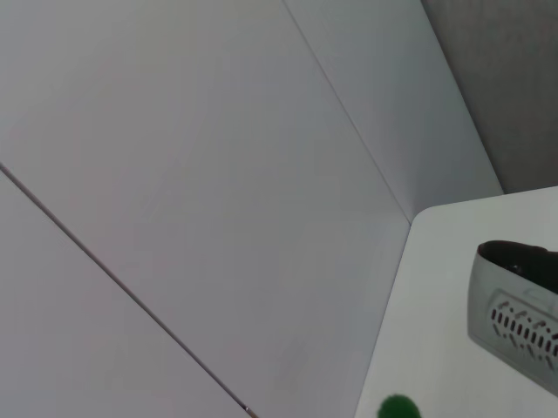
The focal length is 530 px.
Between the spot at (235, 272) and the spot at (22, 292), how far is it (centimeters)?
Looks like 19.5 cm.
For the spot at (317, 389) and the spot at (477, 173), whose distance to the camera is larger?
My answer is the spot at (477, 173).
Along the viewing direction, how far away is the spot at (463, 131) (centimeters)?
100.6 cm or so.
Kindly provide the distance between the spot at (545, 166) and the spot at (64, 101). [centimeters]
approx 99.3 cm
How far does the camera sit from the spot at (64, 101) (centimeters)?
39.2 cm, roughly.
